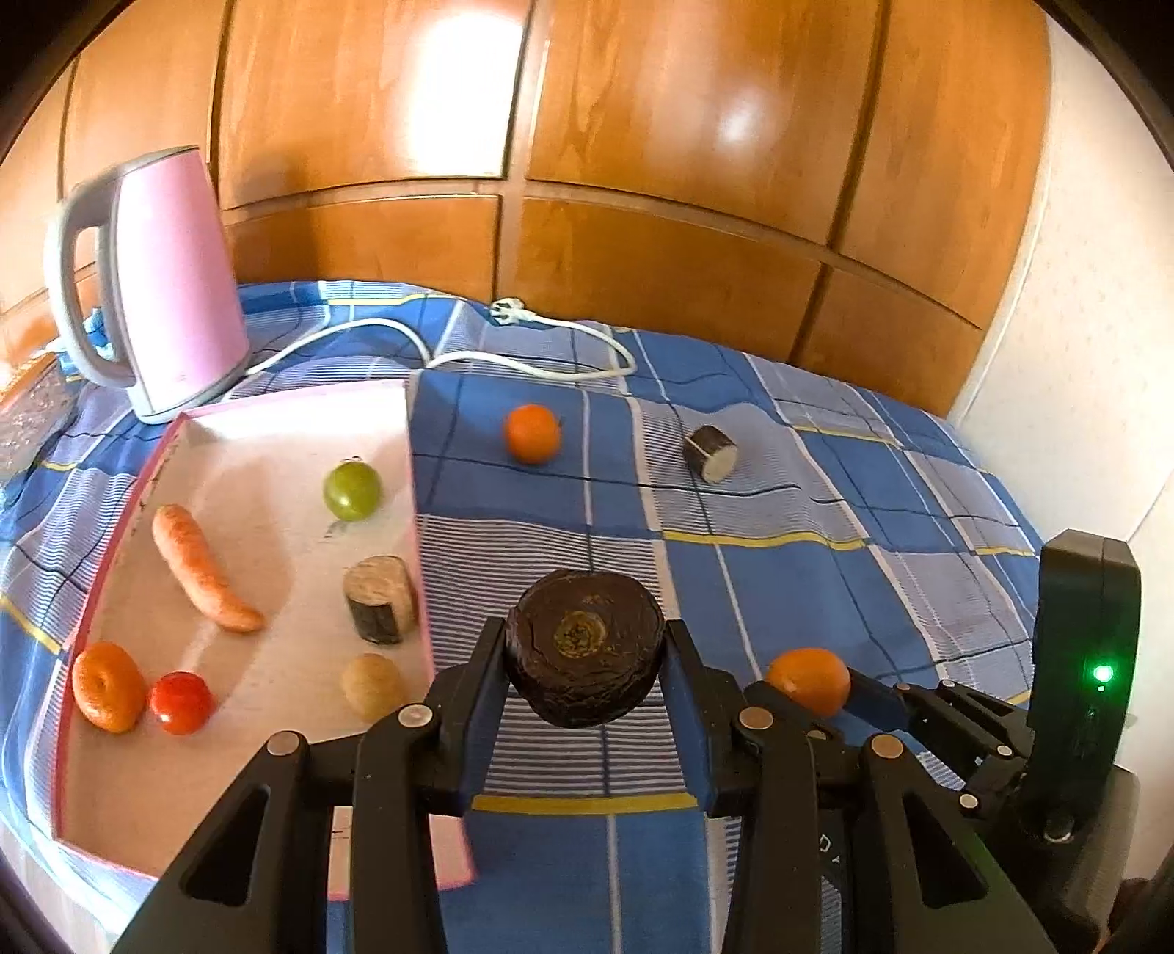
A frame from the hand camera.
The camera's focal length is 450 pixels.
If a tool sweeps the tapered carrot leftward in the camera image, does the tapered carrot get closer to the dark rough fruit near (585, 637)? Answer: no
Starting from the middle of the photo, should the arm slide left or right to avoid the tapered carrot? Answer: right
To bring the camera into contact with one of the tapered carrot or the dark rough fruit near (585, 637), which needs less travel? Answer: the dark rough fruit
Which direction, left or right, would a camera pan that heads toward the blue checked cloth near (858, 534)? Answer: right
